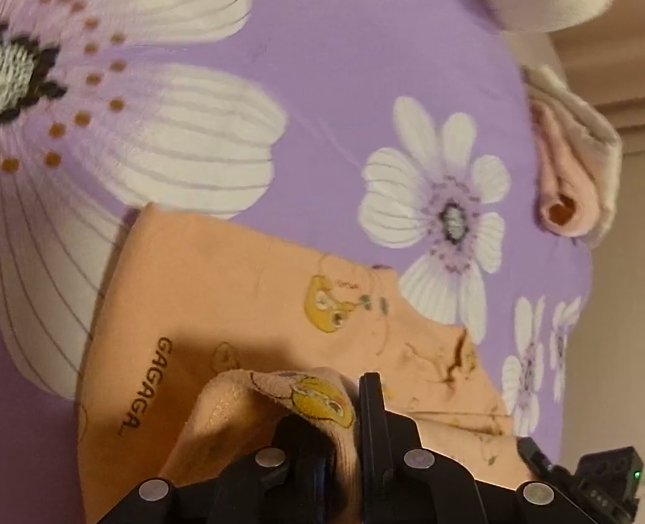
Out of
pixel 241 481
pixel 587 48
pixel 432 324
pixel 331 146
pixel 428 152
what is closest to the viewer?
pixel 241 481

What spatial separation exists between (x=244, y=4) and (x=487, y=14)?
29.1cm

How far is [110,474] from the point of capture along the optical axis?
0.092m

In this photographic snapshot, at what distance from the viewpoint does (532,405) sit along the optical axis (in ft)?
1.586

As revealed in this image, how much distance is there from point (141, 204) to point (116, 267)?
0.089 feet

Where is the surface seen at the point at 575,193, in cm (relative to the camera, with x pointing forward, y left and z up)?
(44.2, -34.4, 10.0)

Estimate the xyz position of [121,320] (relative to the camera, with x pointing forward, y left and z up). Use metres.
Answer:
(0.104, 0.061, -0.017)

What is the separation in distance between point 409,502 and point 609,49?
4.664 ft

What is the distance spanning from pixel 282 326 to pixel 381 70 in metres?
0.213

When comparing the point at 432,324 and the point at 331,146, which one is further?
the point at 432,324

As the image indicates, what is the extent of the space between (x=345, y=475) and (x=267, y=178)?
13.2cm

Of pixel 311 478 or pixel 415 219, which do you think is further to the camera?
pixel 415 219

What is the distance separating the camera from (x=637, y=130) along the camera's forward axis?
1.064 m

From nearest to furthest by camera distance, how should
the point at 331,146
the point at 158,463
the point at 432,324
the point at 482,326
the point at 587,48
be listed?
the point at 158,463, the point at 331,146, the point at 432,324, the point at 482,326, the point at 587,48

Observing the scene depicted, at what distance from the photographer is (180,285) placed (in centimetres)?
12.2

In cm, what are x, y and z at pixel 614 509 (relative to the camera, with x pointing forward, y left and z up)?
(21.1, -25.3, -21.5)

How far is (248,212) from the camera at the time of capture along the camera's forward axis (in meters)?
0.163

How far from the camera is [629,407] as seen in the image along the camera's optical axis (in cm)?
84.8

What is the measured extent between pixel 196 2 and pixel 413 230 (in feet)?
0.683

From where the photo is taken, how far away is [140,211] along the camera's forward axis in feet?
0.412

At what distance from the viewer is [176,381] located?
0.377ft

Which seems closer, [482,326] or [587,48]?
[482,326]

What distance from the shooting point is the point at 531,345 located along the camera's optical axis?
47.3 centimetres
